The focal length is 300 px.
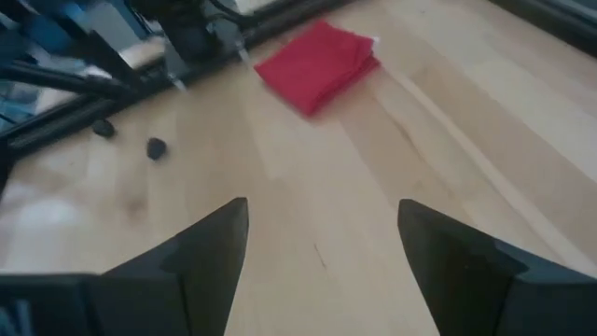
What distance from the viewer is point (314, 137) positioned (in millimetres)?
331

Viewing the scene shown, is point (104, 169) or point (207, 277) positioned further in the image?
point (104, 169)

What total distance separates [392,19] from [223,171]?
0.973ft

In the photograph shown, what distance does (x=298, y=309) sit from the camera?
245mm

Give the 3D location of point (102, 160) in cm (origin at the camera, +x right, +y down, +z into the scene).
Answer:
(-27.4, -1.1, 42.6)

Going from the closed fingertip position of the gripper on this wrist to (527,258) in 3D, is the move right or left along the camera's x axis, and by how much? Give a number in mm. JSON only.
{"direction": "right", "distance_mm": 39}

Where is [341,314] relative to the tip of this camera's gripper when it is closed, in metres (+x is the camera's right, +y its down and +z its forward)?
(0.025, 0.095, 0.126)

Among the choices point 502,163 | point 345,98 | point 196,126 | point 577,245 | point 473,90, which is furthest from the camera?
point 196,126

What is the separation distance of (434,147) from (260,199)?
0.570ft

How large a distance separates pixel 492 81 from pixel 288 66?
224mm

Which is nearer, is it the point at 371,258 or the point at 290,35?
the point at 371,258

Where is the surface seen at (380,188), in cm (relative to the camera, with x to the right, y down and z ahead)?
(7.6, 1.8, 27.7)

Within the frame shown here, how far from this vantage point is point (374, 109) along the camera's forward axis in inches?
12.86

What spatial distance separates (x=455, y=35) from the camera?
0.350 meters

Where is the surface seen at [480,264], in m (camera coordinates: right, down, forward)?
(0.039, 0.021, 0.064)

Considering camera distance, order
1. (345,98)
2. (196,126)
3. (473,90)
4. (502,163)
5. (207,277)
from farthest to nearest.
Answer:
(196,126) → (345,98) → (473,90) → (502,163) → (207,277)

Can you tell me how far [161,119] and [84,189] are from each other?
137 mm

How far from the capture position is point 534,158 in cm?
24.8

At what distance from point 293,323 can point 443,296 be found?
19.2cm

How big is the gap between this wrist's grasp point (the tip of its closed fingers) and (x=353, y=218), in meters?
0.167

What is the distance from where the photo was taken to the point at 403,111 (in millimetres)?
314

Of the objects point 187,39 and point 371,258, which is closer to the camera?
point 371,258

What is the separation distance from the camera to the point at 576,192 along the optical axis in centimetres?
22.7

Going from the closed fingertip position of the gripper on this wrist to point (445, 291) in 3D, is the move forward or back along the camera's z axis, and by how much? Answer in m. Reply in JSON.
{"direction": "back", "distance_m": 0.031}

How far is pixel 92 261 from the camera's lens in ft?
1.075

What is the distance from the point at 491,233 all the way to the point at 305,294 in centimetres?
15.3

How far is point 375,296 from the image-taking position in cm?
23.4
